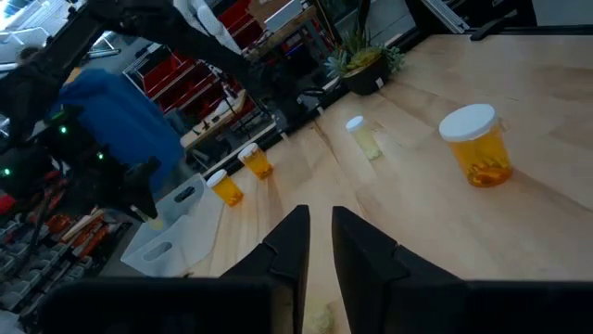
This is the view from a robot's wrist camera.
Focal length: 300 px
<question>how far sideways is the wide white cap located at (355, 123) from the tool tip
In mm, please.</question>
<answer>Right by 65 millimetres.</answer>
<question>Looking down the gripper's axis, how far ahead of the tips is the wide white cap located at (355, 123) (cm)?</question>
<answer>Approx. 30.6 centimetres.</answer>
